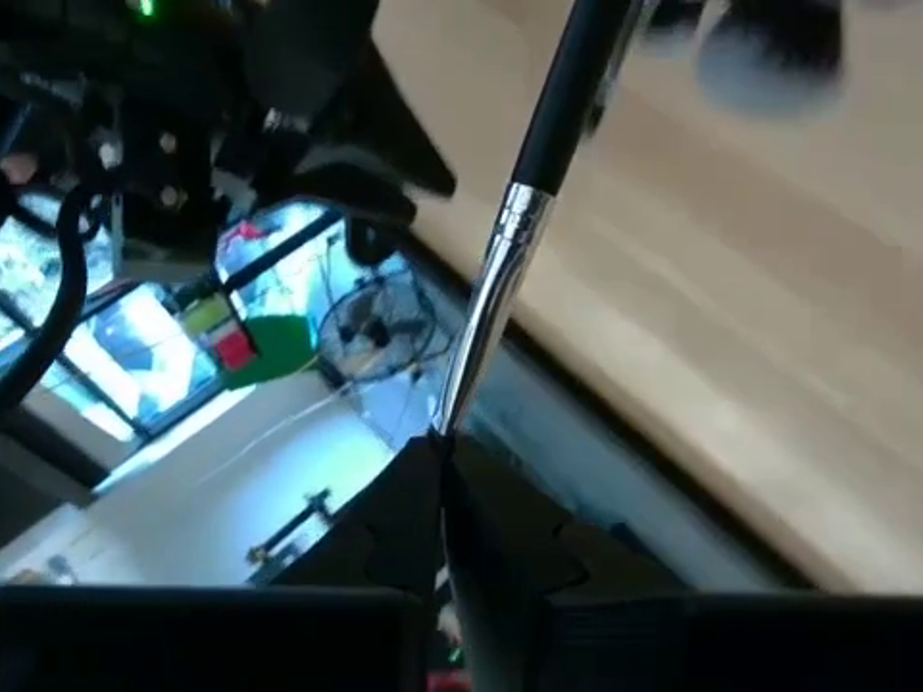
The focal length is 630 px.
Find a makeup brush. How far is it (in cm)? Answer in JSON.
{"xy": [770, 66], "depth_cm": 22.7}
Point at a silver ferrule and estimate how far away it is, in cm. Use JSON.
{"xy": [504, 285], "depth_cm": 9.8}
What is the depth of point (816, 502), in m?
0.35
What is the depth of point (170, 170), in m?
0.21
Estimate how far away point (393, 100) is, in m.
0.23
